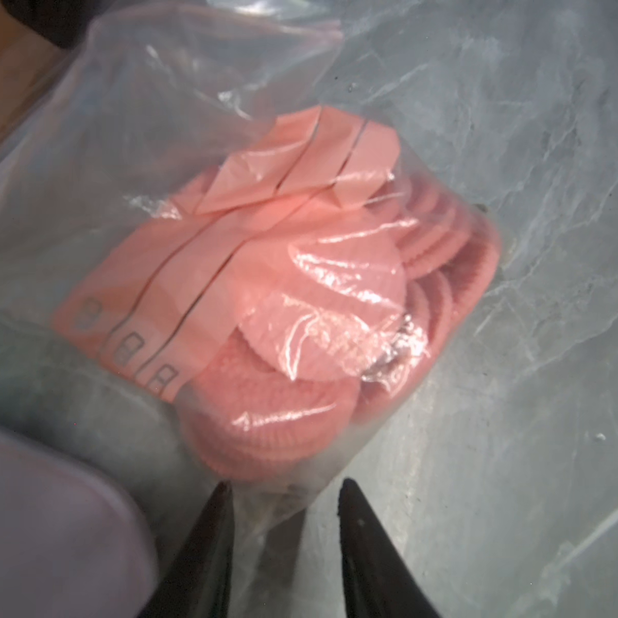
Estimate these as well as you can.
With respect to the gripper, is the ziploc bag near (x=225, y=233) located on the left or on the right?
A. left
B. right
A. left
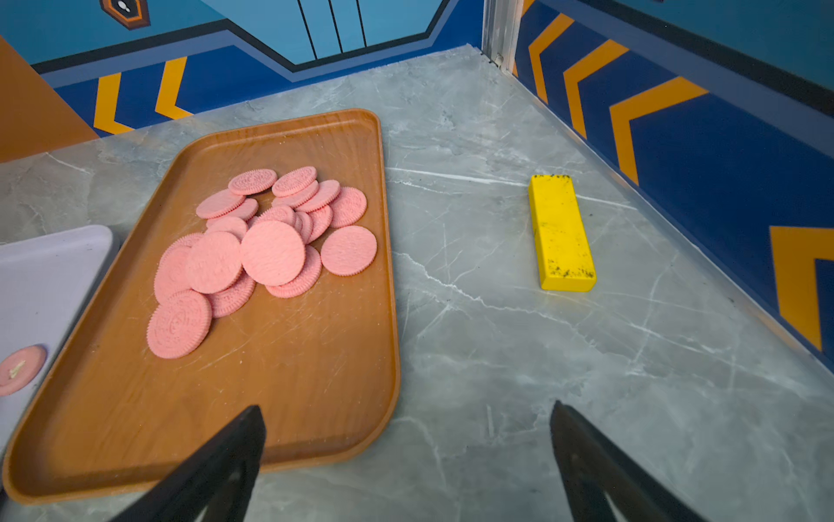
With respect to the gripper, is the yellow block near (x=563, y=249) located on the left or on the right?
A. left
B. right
B. right
